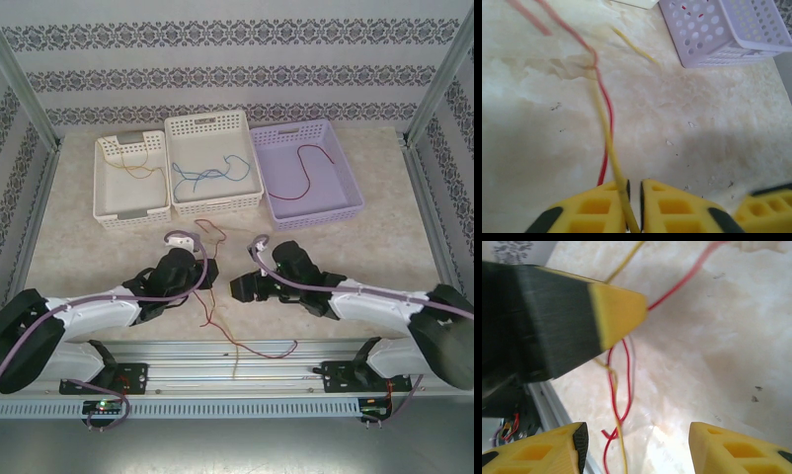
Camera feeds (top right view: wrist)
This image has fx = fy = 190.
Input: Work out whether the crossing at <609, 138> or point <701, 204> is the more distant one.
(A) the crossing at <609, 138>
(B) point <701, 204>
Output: (A) the crossing at <609, 138>
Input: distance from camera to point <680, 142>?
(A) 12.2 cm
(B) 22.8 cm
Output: (B) 22.8 cm
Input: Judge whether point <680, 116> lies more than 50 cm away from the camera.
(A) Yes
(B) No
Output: (B) No
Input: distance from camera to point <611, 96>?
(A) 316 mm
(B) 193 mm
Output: (B) 193 mm
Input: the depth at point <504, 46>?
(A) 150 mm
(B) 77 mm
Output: (A) 150 mm
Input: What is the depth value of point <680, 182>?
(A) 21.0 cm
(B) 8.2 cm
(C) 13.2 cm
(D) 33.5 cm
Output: (A) 21.0 cm
